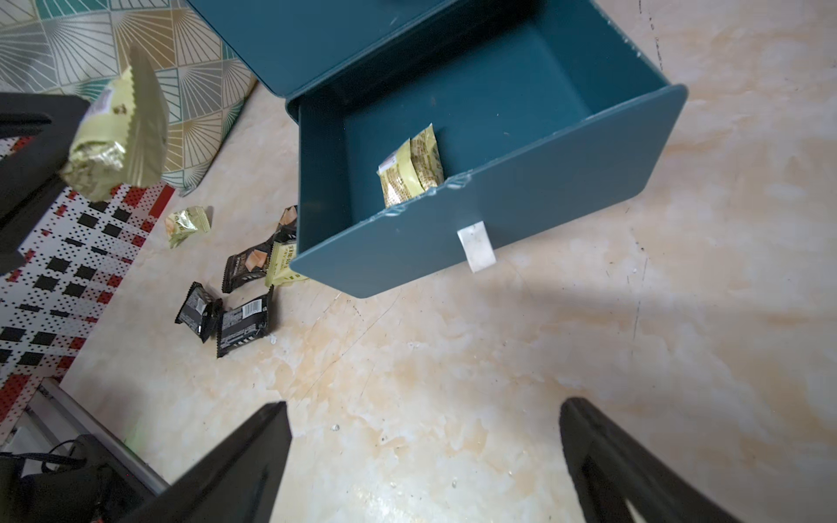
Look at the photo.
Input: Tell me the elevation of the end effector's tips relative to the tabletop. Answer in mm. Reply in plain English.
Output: The tips are 143 millimeters up.
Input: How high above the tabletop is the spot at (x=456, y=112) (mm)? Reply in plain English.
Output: Its height is 81 millimeters.
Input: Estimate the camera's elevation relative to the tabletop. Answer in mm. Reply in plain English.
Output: It's 243 millimeters up.
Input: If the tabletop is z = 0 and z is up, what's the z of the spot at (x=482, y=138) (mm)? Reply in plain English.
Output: Its height is 80 millimeters.
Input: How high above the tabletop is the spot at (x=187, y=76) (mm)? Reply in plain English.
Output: It's 103 millimeters up.
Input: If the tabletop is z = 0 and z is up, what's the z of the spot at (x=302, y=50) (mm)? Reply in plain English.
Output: Its height is 171 millimeters.
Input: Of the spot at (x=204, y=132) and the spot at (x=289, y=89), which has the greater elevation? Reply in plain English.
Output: The spot at (x=289, y=89) is higher.
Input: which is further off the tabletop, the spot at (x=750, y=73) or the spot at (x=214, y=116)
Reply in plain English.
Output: It's the spot at (x=214, y=116).
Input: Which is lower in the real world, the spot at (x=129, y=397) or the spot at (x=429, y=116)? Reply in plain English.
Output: The spot at (x=129, y=397) is lower.
